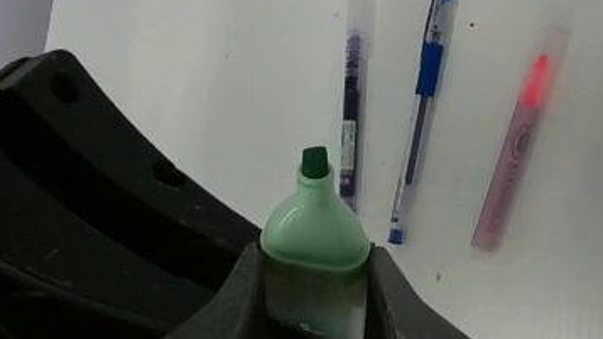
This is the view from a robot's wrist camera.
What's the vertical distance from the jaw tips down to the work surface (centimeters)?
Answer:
19.4
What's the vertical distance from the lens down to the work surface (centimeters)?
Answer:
30.5
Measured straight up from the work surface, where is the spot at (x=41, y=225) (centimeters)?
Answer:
24.1
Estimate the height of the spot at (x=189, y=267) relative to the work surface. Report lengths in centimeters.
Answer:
20.2
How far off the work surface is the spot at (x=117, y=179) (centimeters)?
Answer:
22.3
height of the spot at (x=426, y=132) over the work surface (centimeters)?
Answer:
0.0
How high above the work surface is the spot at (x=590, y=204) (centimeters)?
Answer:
0.0
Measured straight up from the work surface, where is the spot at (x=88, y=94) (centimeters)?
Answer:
22.7
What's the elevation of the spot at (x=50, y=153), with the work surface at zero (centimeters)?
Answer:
23.5
